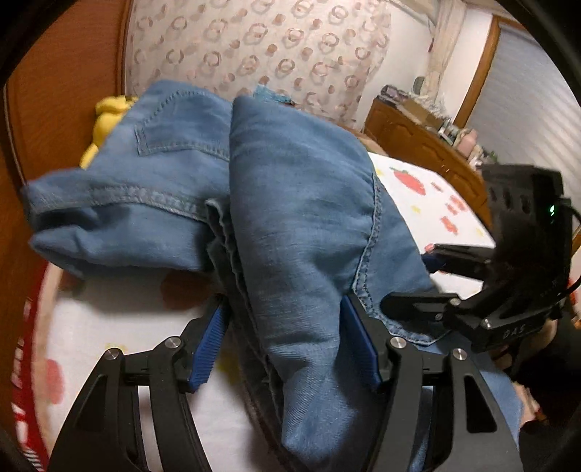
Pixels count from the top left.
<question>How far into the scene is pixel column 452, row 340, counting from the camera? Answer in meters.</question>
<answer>0.120 meters</answer>
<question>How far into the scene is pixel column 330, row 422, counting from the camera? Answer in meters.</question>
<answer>0.072 meters</answer>
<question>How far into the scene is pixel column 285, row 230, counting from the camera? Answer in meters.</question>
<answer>0.088 meters</answer>
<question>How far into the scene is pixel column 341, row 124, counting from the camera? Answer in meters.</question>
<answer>1.827 meters</answer>
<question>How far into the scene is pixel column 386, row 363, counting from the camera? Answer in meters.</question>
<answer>0.065 meters</answer>
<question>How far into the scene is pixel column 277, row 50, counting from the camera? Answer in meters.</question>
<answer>1.265 meters</answer>
